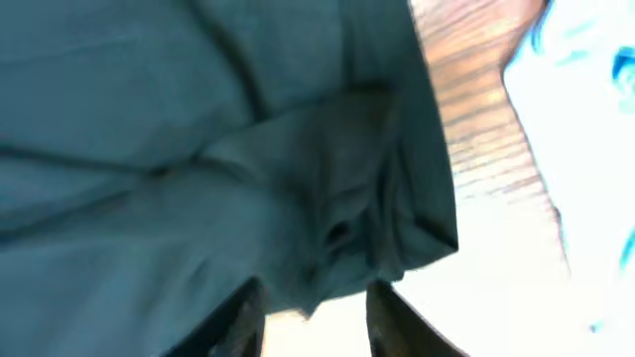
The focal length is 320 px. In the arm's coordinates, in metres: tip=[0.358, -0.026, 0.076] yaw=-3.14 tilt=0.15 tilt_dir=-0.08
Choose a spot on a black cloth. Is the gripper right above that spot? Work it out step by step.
Black cloth: at (223, 153)
Going straight down, the gripper lands at: (337, 188)
Offset right in the picture ≈ -0.059 m
Offset up in the picture ≈ 0.015 m
Picture right, in the arm's axes = (cos(yaw), sin(yaw)) = (cos(-3.14), sin(-3.14)) = (-1.000, -0.002)
Picture up, in the arm's axes = (-sin(yaw), cos(yaw)) = (0.002, -1.000)
Move = offset right × picture right + offset up × picture up = -0.059 × (-1.000, -0.002) + 0.015 × (0.002, -1.000) = (0.059, -0.015) m
Target = tip + move = (0.358, -0.026) + (0.059, -0.015) = (0.417, -0.041) m
Length of the move = √(0.059² + (-0.015)²) = 0.061 m
Lined up (within 0.02 m)? 0.061 ≥ 0.02, so no
